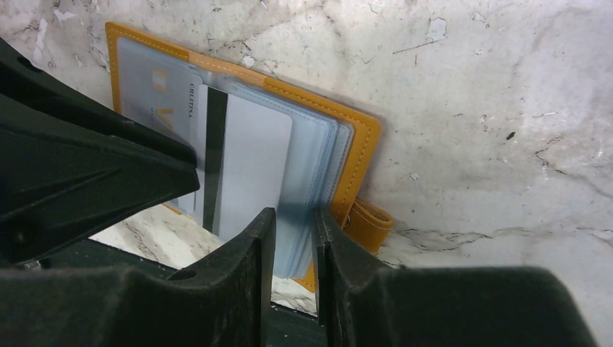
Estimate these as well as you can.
Q: camera to point (x=456, y=239) distance pls
[centimetres]
A: 14.0 cm
Q: camera to point (x=348, y=267) distance pls
[centimetres]
A: 7.8 cm
Q: camera to point (x=596, y=210) distance pls
[centimetres]
A: 11.4 cm
Q: camera to point (x=556, y=251) distance pls
[centimetres]
A: 12.5 cm
Q: camera to point (x=436, y=214) distance pls
[centimetres]
A: 14.0 cm
Q: camera to point (x=341, y=250) distance pls
[centimetres]
A: 9.1 cm
Q: Depth to point (x=423, y=86), please. [centimetres]
A: 12.2 cm
Q: Next, the distance between point (x=456, y=239) and point (x=556, y=251). [centimetres]
A: 3.7 cm
